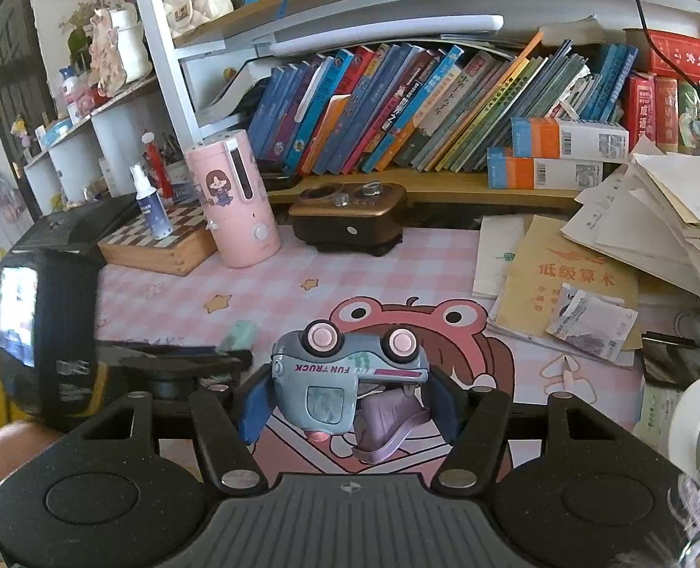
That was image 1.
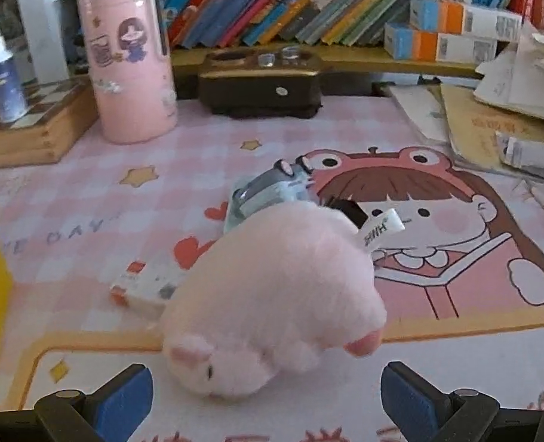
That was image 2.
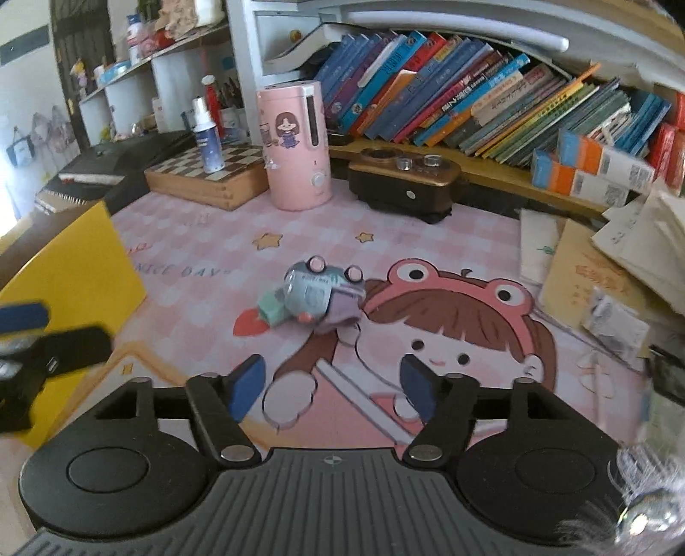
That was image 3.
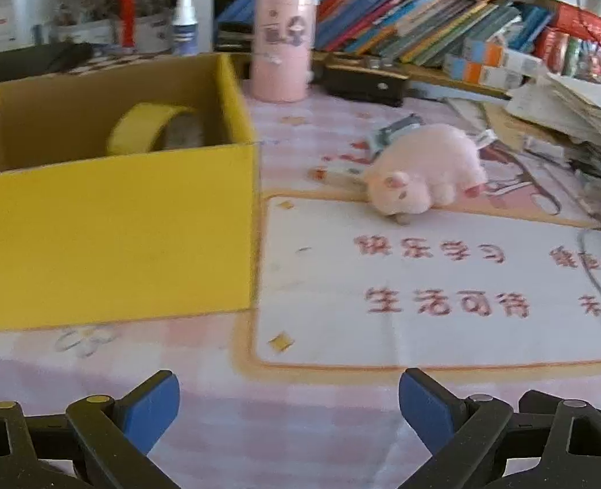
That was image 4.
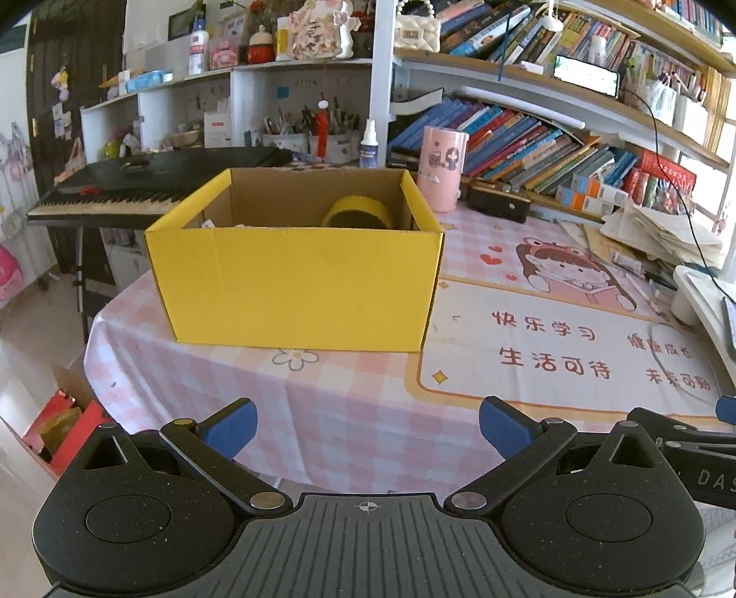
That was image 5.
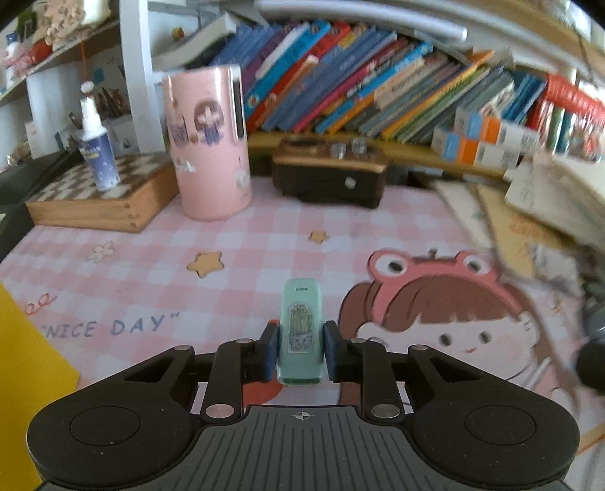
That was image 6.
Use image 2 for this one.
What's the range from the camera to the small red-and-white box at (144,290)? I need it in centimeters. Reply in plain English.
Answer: 26.0 centimetres.
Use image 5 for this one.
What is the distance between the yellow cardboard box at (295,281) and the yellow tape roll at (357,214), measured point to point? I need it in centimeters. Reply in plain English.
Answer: Around 16.9 centimetres.
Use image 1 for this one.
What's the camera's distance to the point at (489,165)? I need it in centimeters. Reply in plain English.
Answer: The point at (489,165) sits about 40.7 centimetres away.
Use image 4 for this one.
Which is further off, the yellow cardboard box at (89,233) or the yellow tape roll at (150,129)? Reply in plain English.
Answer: That would be the yellow tape roll.
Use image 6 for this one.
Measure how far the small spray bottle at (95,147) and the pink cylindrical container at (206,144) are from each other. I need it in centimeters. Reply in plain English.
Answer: They're about 14.9 centimetres apart.
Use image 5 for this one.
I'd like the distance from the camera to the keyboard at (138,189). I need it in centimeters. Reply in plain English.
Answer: It's roughly 67.1 centimetres from the lens.
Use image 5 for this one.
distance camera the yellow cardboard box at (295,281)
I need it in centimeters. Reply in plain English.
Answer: The depth is 26.5 centimetres.
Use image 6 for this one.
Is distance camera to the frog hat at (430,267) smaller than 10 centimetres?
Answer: no
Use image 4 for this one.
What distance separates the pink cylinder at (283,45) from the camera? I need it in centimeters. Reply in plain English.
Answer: I'd estimate 55.9 centimetres.
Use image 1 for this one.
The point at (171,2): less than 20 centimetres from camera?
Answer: no
